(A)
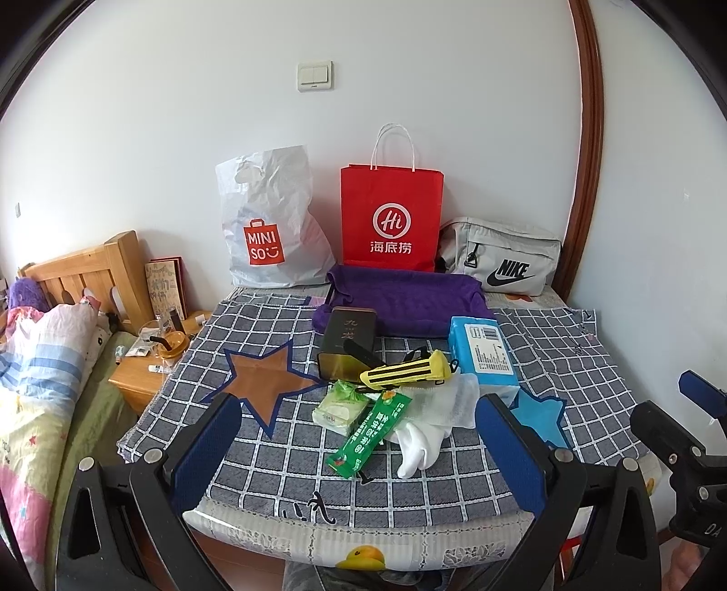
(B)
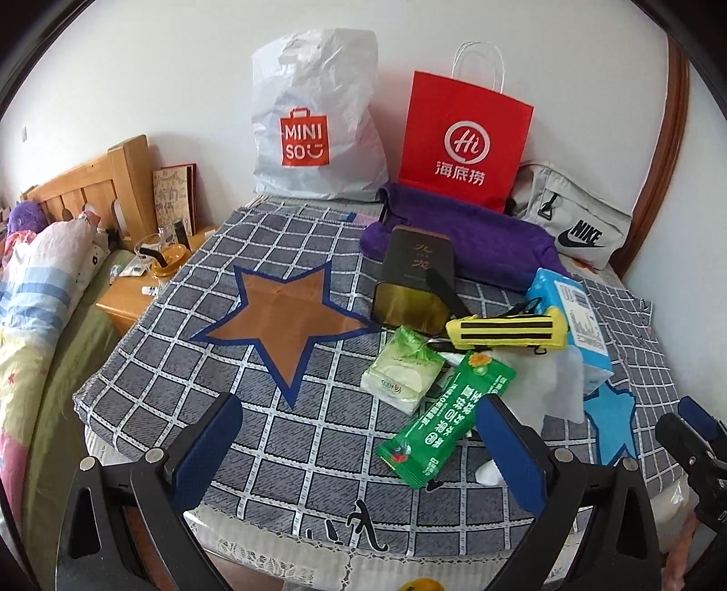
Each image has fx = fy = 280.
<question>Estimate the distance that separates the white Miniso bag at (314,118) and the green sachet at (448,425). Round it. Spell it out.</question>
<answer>Forty-four centimetres.</answer>
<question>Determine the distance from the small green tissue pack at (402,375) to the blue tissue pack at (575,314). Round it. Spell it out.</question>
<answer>Twenty-four centimetres.</answer>
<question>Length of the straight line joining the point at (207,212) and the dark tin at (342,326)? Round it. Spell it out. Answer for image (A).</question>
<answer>Fifty-nine centimetres.</answer>
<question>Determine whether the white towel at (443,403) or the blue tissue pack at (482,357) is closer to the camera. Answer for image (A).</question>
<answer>The white towel.</answer>
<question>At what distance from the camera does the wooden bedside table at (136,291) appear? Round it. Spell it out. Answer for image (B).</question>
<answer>Fifty-two centimetres.</answer>
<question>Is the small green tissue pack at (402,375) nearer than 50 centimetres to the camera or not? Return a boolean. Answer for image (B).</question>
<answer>True</answer>
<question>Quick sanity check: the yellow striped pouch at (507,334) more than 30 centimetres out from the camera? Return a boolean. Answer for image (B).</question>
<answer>False</answer>
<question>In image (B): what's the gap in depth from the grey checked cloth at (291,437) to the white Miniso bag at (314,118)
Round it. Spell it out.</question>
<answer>Fourteen centimetres.</answer>
